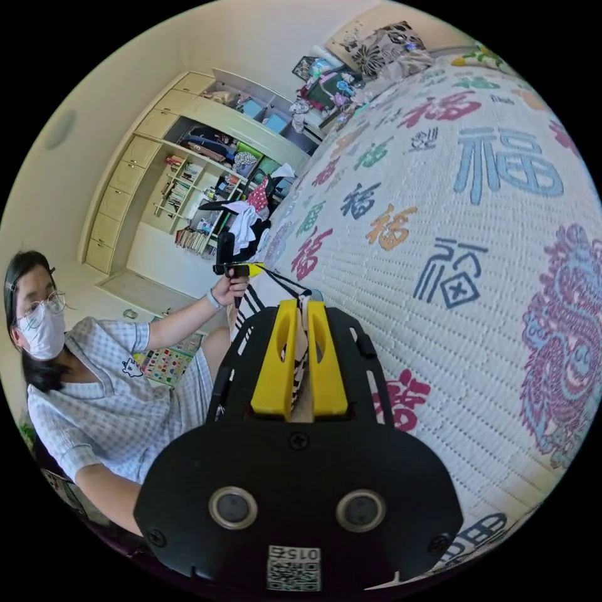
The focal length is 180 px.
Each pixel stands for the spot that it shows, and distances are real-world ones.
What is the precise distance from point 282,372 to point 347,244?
0.693 feet

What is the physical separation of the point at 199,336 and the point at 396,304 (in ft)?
7.849

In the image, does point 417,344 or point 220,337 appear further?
point 220,337

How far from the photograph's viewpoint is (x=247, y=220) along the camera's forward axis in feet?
2.151

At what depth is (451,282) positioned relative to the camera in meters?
0.107

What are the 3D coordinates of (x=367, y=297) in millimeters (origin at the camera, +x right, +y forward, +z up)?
(69, 176, 9)

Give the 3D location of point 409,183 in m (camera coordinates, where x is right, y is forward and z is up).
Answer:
(0.139, 0.168, 0.157)

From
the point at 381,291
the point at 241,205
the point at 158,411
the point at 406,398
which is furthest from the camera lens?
the point at 241,205

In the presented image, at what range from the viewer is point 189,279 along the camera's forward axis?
102.18 inches

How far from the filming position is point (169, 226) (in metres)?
2.140

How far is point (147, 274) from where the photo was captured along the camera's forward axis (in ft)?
7.439

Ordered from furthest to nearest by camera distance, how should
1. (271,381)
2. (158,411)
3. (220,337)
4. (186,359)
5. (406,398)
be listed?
1. (186,359)
2. (220,337)
3. (158,411)
4. (406,398)
5. (271,381)

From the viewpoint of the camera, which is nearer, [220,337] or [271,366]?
[271,366]

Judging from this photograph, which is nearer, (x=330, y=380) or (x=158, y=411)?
(x=330, y=380)

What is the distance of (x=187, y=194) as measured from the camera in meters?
1.982

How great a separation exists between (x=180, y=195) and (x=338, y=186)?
9.422 ft

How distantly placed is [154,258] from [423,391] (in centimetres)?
340.3

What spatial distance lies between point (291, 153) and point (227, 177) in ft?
3.109

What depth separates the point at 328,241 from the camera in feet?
0.909

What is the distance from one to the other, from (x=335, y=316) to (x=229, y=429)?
8.0 centimetres

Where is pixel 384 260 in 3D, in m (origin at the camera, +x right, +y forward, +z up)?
(0.089, 0.172, 0.049)

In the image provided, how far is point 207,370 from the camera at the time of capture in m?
0.562

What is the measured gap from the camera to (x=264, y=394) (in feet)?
0.206
